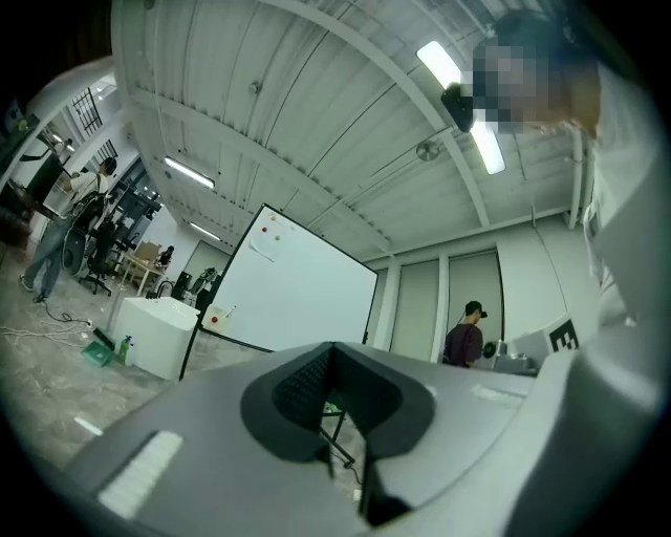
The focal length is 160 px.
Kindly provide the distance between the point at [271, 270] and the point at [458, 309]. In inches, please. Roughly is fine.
87

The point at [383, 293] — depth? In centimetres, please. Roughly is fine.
277

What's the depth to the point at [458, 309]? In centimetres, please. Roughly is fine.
171

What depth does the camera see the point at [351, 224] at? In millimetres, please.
2278

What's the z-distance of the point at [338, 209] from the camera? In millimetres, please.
2116

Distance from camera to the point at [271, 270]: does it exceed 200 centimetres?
no

